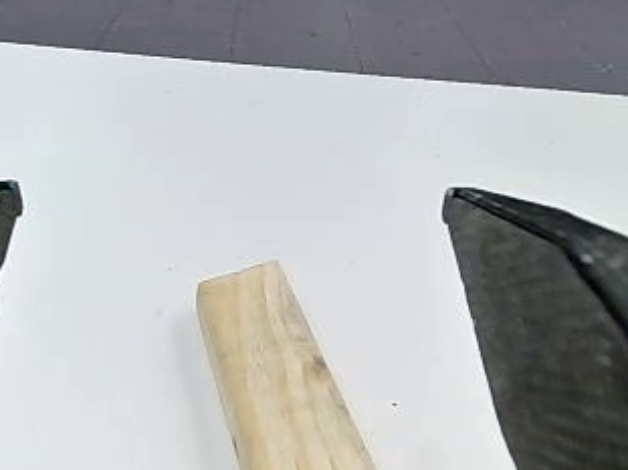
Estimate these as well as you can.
(1) camera to pixel [427, 136] longer than camera to pixel [37, 446]? Reply YES or NO.
Solution: YES
(2) How far is it from pixel [120, 291] over to pixel [398, 462] (millimetres)? No need to be exact. Digits only.
Solution: 123
(3) Where along the depth axis is pixel [120, 291], counting from the camera (millimetres)? No need to be exact. Digits only.
Solution: 248
(4) Please identify which of pixel [592, 148] and pixel [182, 452] is nearest the camera.
Solution: pixel [182, 452]
(5) How much distance separates the camera from pixel [158, 364] (millimetres)? No need to be exact. Digits only.
Solution: 225
